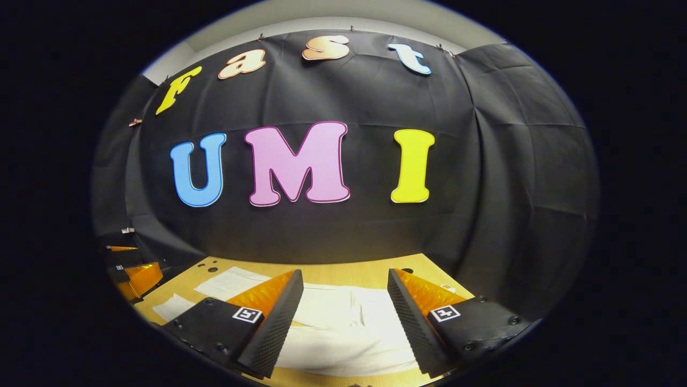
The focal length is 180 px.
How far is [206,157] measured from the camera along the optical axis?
0.47 metres

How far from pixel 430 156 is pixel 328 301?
2.248 ft

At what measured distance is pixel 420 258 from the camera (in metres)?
0.70

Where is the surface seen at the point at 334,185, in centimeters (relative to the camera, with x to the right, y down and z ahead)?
(-3.4, -4.5, 56.6)

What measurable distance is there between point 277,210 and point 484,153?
94.9 centimetres

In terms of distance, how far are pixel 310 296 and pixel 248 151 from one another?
58.0 cm

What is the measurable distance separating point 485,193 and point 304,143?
2.714ft

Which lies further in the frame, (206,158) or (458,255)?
(458,255)

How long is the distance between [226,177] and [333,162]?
15.42 inches

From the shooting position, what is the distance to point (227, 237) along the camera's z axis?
577 mm

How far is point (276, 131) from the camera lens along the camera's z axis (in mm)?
491

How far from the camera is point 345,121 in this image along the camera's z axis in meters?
0.52

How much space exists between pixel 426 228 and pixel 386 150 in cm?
41.5

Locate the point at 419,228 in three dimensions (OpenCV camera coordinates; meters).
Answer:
(0.319, 0.146, 0.670)

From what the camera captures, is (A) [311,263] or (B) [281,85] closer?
(B) [281,85]

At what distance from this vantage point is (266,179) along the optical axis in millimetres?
527

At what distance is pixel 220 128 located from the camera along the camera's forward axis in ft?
1.50

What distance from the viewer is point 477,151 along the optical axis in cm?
61.3

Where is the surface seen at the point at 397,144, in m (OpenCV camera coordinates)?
(0.191, -0.214, 0.566)

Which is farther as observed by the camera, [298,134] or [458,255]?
[458,255]

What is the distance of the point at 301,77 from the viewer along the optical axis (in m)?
0.46
